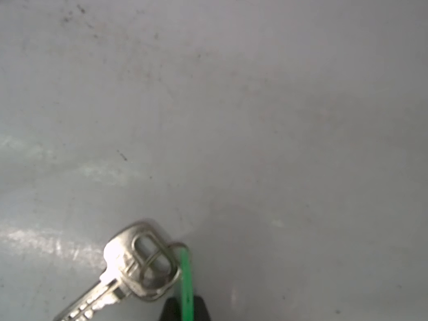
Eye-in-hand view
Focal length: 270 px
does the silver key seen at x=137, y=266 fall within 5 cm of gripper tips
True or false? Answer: true
